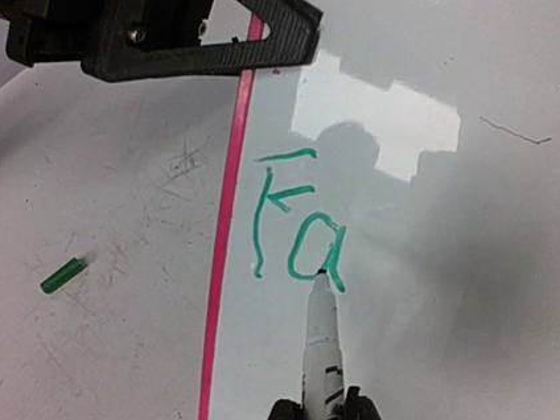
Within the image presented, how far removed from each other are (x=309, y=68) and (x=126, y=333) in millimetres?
262

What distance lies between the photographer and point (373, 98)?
0.15 m

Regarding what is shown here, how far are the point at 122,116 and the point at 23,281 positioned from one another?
203 mm

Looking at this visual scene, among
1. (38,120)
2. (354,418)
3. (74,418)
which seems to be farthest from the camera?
(38,120)

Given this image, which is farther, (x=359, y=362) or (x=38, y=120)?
(x=38, y=120)

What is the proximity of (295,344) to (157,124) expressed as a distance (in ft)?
1.07

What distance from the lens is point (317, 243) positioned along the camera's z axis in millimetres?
171

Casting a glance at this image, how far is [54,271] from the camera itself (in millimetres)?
369

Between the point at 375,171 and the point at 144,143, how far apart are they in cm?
33.6

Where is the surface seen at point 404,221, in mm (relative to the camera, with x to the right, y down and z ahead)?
(43, 4, 155)

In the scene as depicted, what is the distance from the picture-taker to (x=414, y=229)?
15.4cm

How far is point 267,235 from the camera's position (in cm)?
17.9

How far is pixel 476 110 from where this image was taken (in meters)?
0.13

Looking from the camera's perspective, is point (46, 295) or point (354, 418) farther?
point (46, 295)

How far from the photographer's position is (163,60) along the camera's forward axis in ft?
0.51

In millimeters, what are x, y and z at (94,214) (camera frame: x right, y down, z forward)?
(-171, 5, 398)

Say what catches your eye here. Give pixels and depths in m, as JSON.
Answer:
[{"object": "whiteboard", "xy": [542, 270], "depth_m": 0.139}, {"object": "white marker", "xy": [324, 349], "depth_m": 0.108}]

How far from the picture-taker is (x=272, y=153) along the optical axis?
0.551 ft
